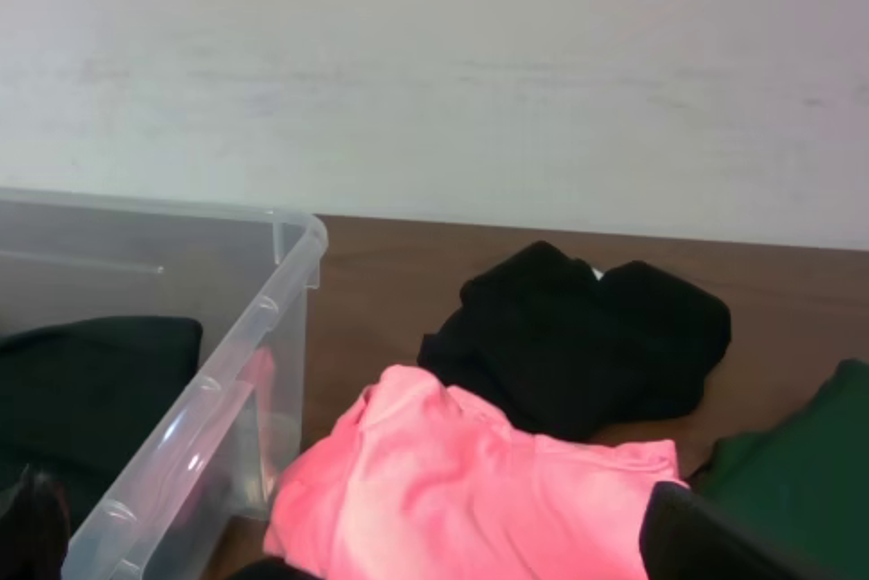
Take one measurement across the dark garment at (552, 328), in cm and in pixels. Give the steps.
Actual size ≈ 15.7 cm
Endpoints: (466, 284), (697, 404)
Size in pixels = √((697 − 466)² + (404 − 284)²) = 260 px
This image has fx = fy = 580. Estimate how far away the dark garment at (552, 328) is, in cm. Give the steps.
Depth = focal length × actual size ÷ size in pixels = 580 × 15.7 ÷ 260 = 35.0 cm
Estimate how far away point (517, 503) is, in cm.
24.2
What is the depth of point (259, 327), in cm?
22.8
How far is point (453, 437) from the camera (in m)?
0.265
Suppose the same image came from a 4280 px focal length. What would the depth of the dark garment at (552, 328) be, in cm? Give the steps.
Depth = focal length × actual size ÷ size in pixels = 4280 × 15.7 ÷ 260 = 258.4 cm
